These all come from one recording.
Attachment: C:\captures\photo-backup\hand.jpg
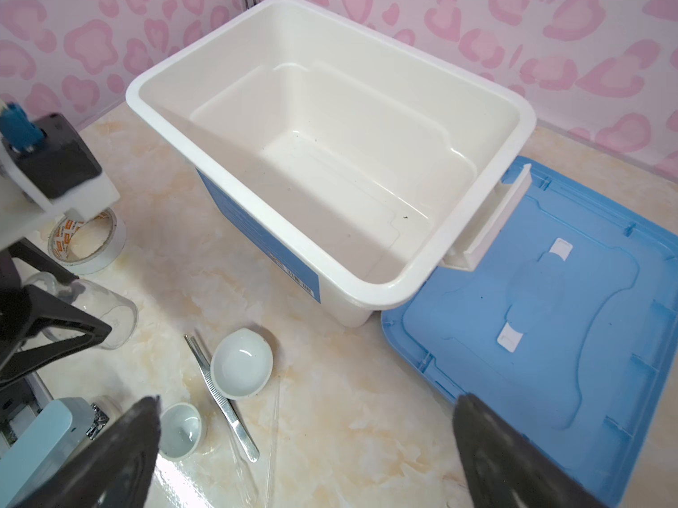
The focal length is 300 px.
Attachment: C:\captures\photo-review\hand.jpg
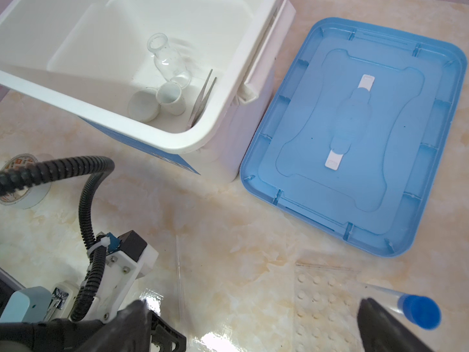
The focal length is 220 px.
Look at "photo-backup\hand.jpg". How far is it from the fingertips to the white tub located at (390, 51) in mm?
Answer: Approximately 329 millimeters.
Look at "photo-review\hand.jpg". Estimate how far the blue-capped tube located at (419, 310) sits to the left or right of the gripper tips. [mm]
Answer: Should be 101 millimeters to the right.
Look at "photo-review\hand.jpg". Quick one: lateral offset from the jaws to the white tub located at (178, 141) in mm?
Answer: Should be 56 millimeters to the left.
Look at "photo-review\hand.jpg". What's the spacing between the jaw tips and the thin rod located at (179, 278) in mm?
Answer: Distance is 252 millimeters.
